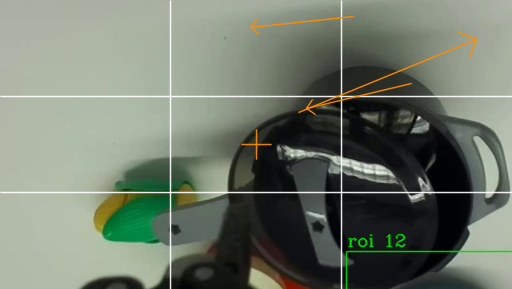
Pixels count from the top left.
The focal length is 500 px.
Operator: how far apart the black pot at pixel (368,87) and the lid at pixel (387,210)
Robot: ~6.5 cm
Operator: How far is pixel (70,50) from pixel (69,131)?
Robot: ~6.0 cm
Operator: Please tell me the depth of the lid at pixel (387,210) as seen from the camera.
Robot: ~24.9 cm
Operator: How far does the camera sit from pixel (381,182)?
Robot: ~24.4 cm
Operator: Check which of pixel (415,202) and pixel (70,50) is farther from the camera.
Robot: pixel (70,50)
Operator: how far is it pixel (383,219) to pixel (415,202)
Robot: ~1.8 cm
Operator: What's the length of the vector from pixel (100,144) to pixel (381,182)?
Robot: ~21.8 cm
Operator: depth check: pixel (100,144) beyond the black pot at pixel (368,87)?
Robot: yes
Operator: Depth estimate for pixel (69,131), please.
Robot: ~37.5 cm
